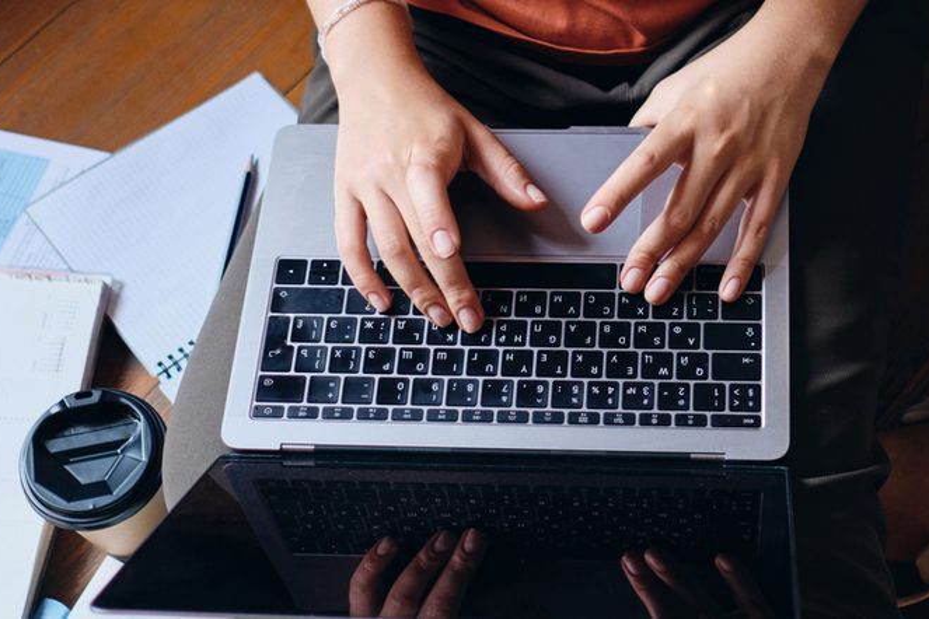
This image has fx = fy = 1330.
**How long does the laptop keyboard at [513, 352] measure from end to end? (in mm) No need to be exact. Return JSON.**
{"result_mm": 259}

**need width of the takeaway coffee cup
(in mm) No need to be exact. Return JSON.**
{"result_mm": 86}

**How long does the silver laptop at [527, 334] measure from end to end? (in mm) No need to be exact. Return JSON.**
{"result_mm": 281}

